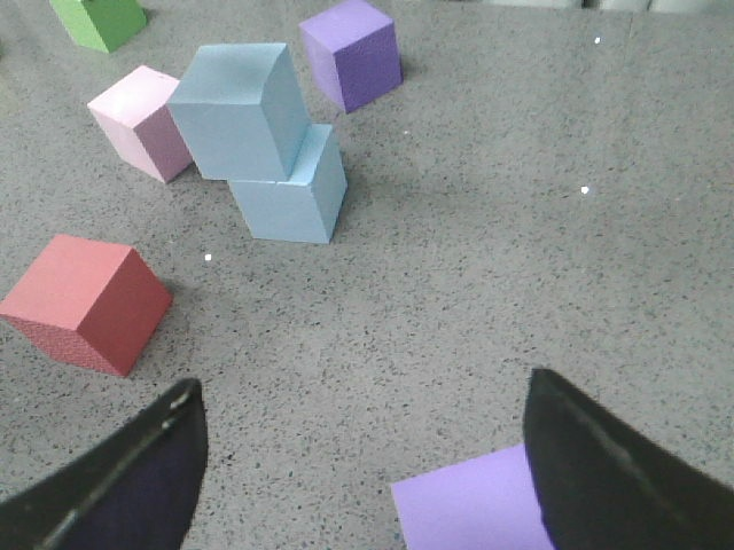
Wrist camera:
**what's the gap in depth from the spot at pixel (108, 496) to the spot at pixel (202, 179)**
397 mm

**How far does the spot at pixel (190, 83) lie from the point of view of this shot?**
339 mm

**Is the gap between the camera and the spot at pixel (725, 49) smaller than 900 mm? (yes/no)**
Yes

**Looking at this photo, what's the depth of the spot at pixel (364, 441)?**
316 mm

